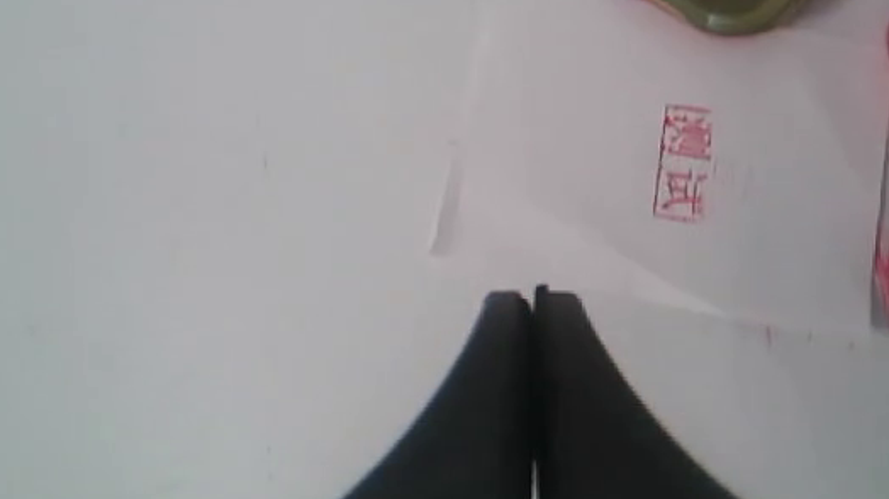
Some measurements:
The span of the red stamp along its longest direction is 4 cm.
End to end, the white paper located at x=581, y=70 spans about 14 cm.
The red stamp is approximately 2 cm in width.
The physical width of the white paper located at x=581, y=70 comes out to 9 cm.
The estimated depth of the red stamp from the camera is 28 cm.
